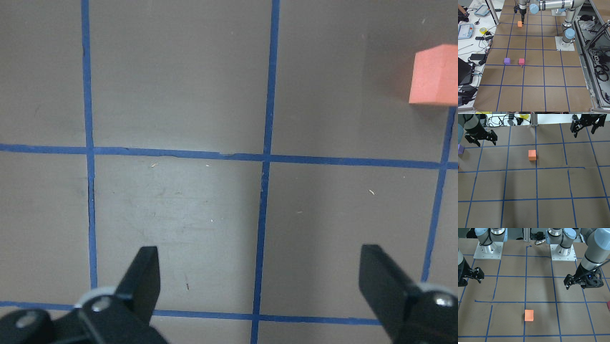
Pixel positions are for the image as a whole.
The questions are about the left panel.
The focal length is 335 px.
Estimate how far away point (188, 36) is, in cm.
42.6
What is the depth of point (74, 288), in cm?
49.3
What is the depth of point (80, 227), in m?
0.476
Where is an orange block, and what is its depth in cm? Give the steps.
Pixel: (436, 75)
Endpoints: (433, 105), (436, 46)
Size in pixels = √((436 - 433)² + (105 - 46)²) = 59 px
True size ≈ 6.8 cm
Distance from the camera = focal length · true size / size in pixels = 335 · 6.8 / 59 = 38.6 cm
